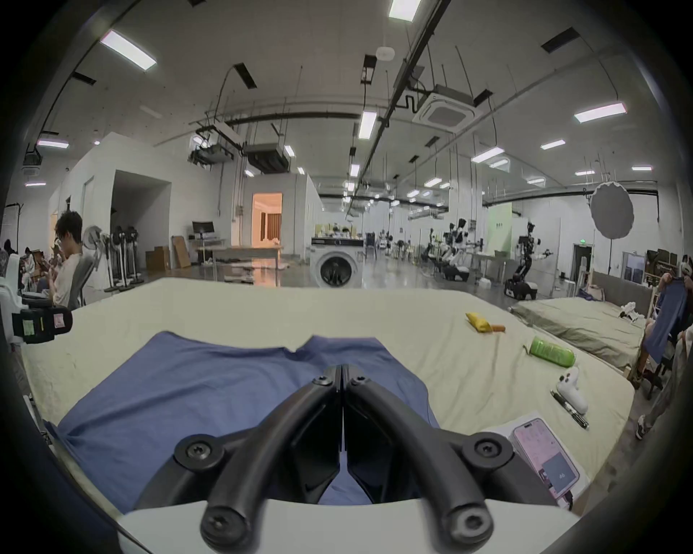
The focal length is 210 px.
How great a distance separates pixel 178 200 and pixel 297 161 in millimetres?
6245

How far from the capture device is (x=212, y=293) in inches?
34.58

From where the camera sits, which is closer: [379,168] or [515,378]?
[515,378]

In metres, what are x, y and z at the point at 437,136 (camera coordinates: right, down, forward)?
(3.612, -5.595, 6.388)

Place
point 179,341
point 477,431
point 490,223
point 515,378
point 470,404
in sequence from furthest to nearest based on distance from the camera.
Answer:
1. point 490,223
2. point 179,341
3. point 515,378
4. point 470,404
5. point 477,431

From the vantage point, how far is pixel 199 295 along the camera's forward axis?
0.818 m

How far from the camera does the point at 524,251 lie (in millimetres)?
3108

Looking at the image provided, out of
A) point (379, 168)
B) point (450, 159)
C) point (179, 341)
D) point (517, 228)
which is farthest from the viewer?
point (379, 168)

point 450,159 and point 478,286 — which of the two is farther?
point 450,159

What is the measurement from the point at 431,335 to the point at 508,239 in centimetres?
520.0

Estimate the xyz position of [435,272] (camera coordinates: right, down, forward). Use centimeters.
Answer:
(267.6, -14.4, 579.5)

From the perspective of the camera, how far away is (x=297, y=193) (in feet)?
21.757

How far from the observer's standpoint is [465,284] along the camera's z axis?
14.284ft

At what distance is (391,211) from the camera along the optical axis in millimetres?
8212

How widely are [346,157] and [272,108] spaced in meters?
4.483

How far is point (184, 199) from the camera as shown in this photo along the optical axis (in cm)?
436.6

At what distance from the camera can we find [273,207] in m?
7.244

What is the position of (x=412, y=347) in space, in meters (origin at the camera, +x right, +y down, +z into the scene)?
(0.177, 0.190, 0.516)

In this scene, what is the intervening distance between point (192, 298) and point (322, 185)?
30.892ft

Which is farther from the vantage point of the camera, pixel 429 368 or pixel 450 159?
pixel 450 159

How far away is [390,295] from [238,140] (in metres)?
5.736

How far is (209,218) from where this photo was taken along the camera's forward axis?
5.652m

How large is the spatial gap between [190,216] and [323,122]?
18.740 feet
